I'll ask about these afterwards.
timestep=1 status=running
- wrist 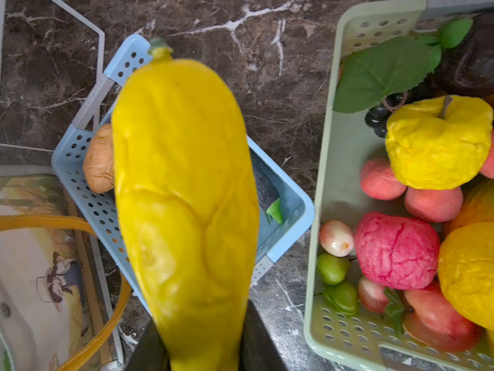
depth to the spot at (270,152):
335 millimeters
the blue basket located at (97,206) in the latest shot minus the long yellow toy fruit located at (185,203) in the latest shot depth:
261 millimeters
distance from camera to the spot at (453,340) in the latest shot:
256 millimeters
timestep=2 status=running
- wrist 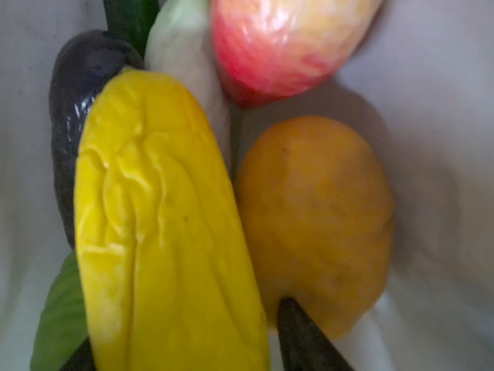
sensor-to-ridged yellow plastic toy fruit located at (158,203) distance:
65 millimeters
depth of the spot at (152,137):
67 millimeters
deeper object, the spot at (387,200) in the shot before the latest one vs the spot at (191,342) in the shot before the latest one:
The spot at (387,200) in the shot before the latest one
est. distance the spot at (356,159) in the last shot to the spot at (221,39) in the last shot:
62 millimeters
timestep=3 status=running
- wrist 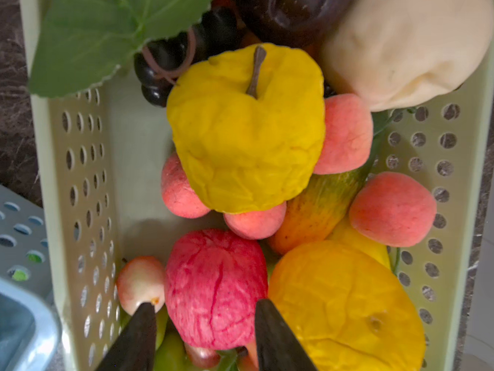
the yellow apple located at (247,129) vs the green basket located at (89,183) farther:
The green basket
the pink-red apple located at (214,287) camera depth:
136 millimeters
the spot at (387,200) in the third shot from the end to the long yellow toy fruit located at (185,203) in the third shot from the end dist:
301 millimeters
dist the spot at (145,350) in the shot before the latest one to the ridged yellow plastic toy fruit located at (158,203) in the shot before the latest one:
34 millimeters
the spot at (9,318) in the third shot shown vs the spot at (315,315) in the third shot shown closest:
The spot at (315,315) in the third shot shown
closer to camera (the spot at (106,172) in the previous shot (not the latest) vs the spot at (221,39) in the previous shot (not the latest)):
The spot at (106,172) in the previous shot (not the latest)
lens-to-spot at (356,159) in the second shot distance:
93 millimeters
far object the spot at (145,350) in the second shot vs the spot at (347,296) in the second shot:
The spot at (347,296) in the second shot
